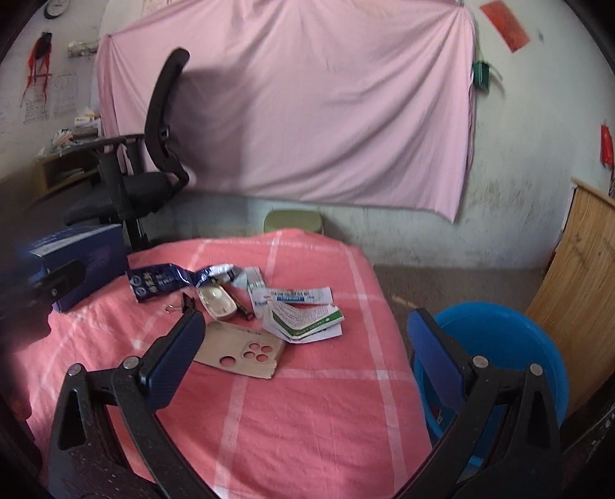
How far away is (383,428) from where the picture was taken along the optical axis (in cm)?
11.2

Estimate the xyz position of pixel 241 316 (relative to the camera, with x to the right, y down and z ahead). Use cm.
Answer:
(-6.1, 7.1, 21.8)

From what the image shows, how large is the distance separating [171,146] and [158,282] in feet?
3.21

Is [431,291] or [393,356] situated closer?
[393,356]

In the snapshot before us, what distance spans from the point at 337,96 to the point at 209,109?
0.55 metres

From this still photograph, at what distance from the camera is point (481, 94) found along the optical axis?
72.5 cm

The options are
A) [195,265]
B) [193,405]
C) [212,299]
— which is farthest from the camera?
[195,265]

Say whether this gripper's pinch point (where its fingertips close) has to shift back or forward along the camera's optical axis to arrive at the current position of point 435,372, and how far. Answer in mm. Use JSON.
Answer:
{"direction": "back", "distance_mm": 58}

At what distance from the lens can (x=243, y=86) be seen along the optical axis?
2.642 ft

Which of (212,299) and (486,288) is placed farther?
(486,288)

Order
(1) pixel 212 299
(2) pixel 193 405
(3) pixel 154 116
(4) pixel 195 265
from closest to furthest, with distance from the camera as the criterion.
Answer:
1. (2) pixel 193 405
2. (1) pixel 212 299
3. (4) pixel 195 265
4. (3) pixel 154 116

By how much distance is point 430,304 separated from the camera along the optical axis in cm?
94.0

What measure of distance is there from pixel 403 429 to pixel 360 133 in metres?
0.95

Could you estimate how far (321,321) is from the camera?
0.618 ft

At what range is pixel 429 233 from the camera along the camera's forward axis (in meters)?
1.10

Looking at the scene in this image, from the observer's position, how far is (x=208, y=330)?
0.19 metres

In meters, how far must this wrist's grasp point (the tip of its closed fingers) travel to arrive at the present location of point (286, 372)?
0.06

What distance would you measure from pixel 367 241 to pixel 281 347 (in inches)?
40.68

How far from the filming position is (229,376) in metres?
0.15

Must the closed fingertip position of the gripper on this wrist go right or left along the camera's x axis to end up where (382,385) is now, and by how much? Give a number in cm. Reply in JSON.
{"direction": "right", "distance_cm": 5.6}

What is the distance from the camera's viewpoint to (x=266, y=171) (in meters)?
0.97

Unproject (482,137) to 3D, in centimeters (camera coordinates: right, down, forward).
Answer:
(88.4, -53.2, 83.0)

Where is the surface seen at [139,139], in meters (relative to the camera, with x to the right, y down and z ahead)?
(-0.808, -0.517, 0.863)

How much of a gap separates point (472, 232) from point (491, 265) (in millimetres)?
342

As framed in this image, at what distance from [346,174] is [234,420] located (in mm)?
960

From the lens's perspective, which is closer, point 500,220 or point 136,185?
point 136,185

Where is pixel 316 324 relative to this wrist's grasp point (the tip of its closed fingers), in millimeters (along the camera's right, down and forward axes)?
(9, 30, 58)
